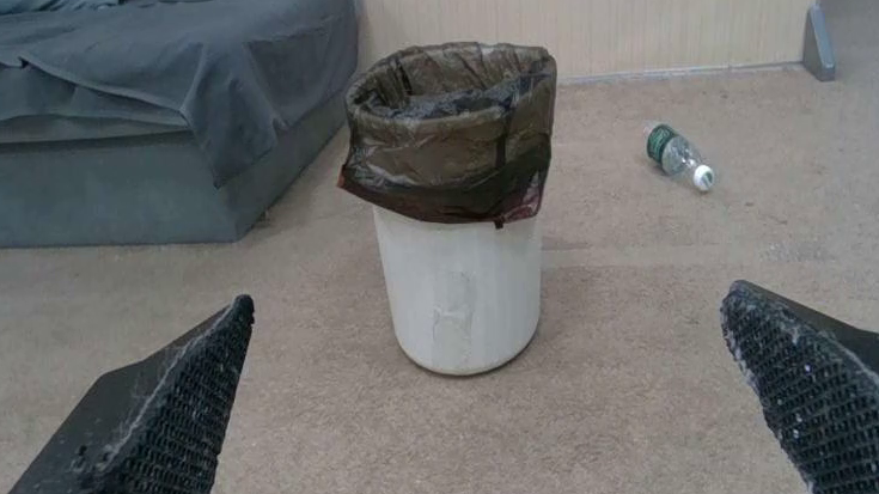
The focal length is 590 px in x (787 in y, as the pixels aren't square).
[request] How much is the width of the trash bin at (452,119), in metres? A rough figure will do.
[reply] 0.18 metres
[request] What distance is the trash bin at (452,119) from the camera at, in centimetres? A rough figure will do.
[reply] 56 centimetres
